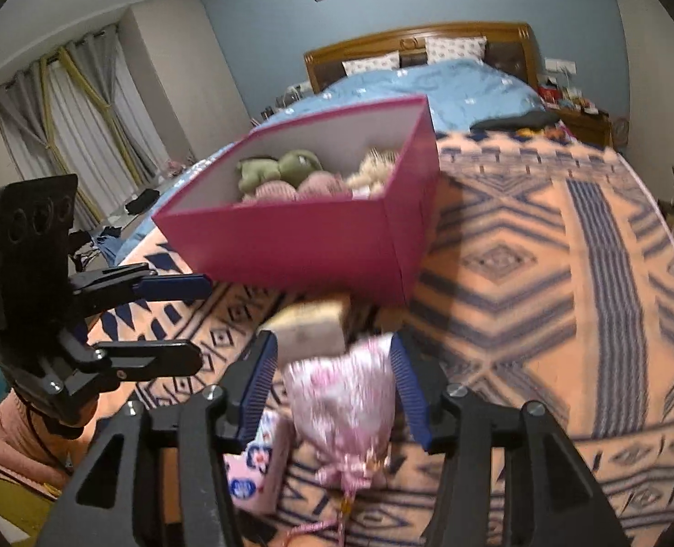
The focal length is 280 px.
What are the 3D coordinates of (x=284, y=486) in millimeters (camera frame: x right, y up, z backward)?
(-34, -140, -143)

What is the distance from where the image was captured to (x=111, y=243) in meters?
1.543

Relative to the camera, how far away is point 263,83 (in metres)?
2.151

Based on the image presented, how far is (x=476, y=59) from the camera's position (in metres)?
1.159

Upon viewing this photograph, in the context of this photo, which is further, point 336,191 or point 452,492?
point 336,191

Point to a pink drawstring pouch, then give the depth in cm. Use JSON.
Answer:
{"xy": [344, 414], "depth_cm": 14.0}

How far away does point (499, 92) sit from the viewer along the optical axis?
38.30 inches

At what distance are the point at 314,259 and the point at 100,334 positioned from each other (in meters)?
0.399

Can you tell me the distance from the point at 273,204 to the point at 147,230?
995 millimetres

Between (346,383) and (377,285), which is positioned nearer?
(346,383)

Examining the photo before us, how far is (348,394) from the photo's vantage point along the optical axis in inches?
5.68

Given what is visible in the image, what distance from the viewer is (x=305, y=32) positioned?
1.654 meters

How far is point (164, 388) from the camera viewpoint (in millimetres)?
224

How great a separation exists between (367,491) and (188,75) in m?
2.841

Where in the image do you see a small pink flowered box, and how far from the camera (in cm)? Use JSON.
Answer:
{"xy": [254, 474], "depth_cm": 13.2}

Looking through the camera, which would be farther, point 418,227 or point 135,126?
point 135,126

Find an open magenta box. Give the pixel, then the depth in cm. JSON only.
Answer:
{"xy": [297, 241], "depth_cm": 20.0}

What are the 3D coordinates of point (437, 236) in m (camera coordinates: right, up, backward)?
(0.097, 0.036, -0.258)

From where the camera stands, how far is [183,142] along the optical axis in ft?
6.581

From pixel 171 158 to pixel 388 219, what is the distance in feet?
9.211
